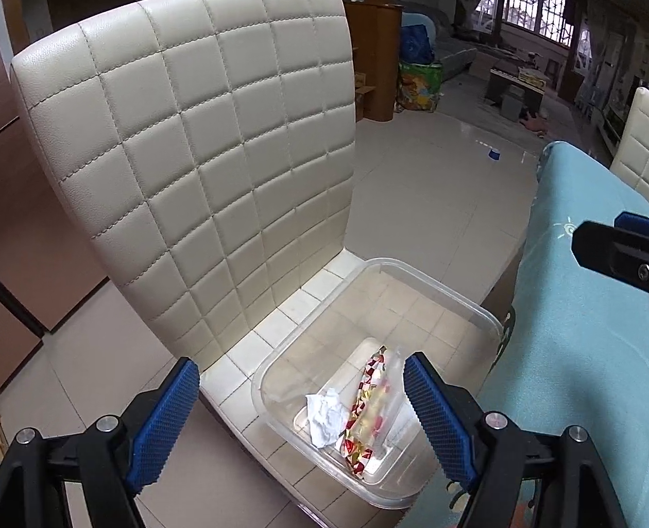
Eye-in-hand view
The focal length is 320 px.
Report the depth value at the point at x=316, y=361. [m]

About 0.455 m

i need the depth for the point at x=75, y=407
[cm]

About 76.4 cm

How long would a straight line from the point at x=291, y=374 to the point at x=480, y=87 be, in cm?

About 393.8 cm

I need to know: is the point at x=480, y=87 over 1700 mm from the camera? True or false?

True

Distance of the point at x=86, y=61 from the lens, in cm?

About 15.5 cm

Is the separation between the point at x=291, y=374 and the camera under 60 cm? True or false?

True

